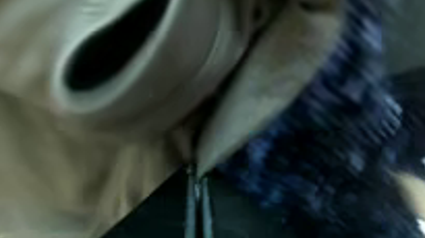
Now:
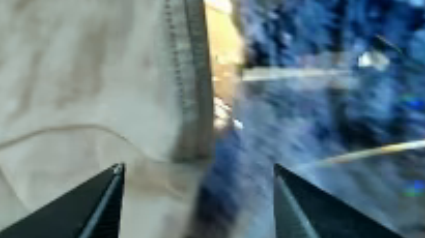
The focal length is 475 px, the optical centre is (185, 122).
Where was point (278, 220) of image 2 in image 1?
on the gripper
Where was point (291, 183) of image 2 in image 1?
on the gripper
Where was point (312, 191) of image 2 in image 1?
on the gripper
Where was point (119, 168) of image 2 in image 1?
on the gripper
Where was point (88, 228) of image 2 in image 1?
on the gripper
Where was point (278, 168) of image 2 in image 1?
on the gripper
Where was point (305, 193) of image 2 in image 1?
on the gripper
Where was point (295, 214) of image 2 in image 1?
on the gripper
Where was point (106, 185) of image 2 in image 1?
on the gripper
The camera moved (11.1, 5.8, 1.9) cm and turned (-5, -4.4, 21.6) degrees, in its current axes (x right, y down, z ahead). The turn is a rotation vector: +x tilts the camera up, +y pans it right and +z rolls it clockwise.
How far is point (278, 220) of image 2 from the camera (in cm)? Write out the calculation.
Match in image 1: it moves with the camera, so can't triangulate
Estimated depth ≈ 15.8 cm
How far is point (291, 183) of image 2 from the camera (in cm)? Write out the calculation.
Match in image 1: it moves with the camera, so can't triangulate
Estimated depth ≈ 14.7 cm
